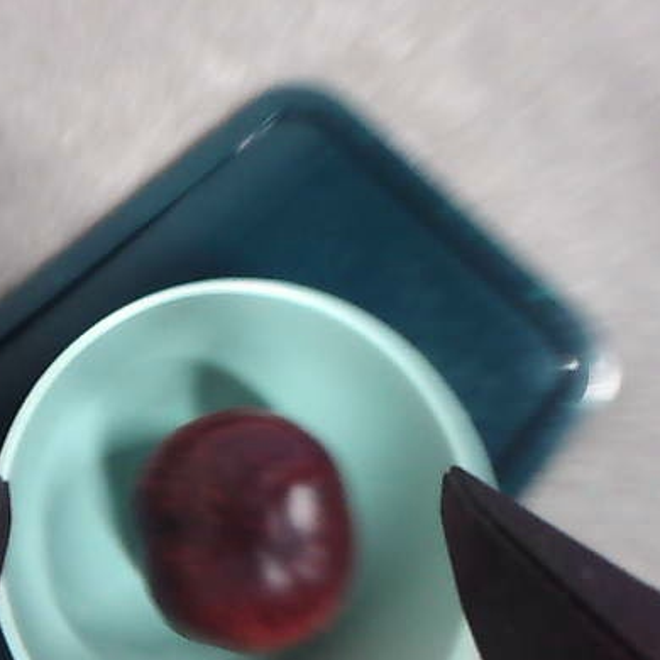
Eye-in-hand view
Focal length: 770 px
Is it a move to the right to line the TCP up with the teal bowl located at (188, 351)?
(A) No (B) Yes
A
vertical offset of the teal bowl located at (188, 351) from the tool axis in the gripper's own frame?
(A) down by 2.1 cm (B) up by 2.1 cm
A
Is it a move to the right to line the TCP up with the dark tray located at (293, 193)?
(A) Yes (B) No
A
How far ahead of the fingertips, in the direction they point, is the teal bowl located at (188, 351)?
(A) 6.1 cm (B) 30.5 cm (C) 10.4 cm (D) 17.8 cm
C
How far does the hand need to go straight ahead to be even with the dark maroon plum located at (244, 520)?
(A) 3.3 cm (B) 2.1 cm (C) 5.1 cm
C
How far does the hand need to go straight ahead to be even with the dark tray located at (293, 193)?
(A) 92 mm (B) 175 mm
B
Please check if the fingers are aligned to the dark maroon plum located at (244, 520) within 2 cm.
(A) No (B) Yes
A
